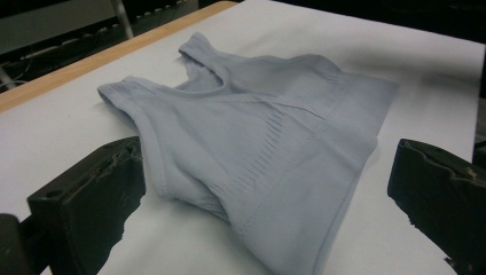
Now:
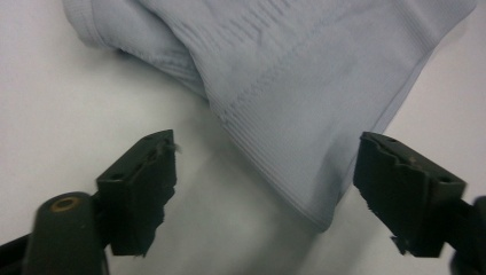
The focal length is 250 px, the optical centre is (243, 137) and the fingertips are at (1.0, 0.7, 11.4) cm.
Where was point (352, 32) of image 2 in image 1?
[307, 171]
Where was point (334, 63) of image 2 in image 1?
[299, 191]
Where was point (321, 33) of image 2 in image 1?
[288, 176]
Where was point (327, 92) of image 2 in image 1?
[297, 209]
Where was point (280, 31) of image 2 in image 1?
[265, 178]
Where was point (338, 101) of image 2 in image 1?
[305, 213]
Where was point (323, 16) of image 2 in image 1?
[288, 166]
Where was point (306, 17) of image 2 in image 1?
[278, 168]
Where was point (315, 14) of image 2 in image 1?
[283, 165]
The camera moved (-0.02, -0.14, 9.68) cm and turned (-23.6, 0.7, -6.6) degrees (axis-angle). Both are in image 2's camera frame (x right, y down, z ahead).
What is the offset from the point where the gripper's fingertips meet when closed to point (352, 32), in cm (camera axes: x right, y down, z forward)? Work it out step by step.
In image 1: (307, 171)
Lens distortion: small
Corrected for the turn = (307, 171) rotated by (23.6, -0.7, 6.6) degrees = (307, 74)
Disparity in x = 307 - 352 = -45 px
Pixels from centre = 307 - 243 = 64 px
Depth = (focal length * move right - pixels from centre * move ahead) / disparity = (250 * (-0.02) - 64 * 9.68) / (-45) = (-5 - 619.52) / (-45) = -624.52 / (-45) = 13.9 cm
Right of the camera = (x - centre x) * depth / focal length = (352 - 243) * 13.9 / 250 = 6.1 cm
Down from the camera = (y - centre y) * depth / focal length = (32 - 137) * 13.9 / 250 = -5.8 cm
From the fingertips = (right, down, depth) - fingertips = (6.1, -5.8, 13.9) - (1.0, 0.7, 11.4) = (5.1, -6.5, 2.5) cm
Would closing now pinch that exact spot? no
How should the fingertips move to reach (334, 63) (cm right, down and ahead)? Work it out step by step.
In image 1: (299, 191)
Lens distortion: small
Corrected for the turn = (299, 191) rotated by (23.6, -0.7, 6.6) degrees = (295, 93)
Disparity in x = 295 - 334 = -39 px
Pixels from centre = 295 - 243 = 52 px
Depth = (focal length * move right - pixels from centre * move ahead) / disparity = (250 * (-0.02) - 52 * 9.68) / (-39) = (-5 - 503.36) / (-39) = -508.36 / (-39) = 13.0 cm
Right of the camera = (x - centre x) * depth / focal length = (334 - 243) * 13.0 / 250 = 4.7 cm
Down from the camera = (y - centre y) * depth / focal length = (63 - 137) * 13.0 / 250 = -3.8 cm
From the fingertips = (right, down, depth) - fingertips = (4.7, -3.8, 13.0) - (1.0, 0.7, 11.4) = (3.7, -4.5, 1.6) cm
Would closing now pinch that exact spot? no
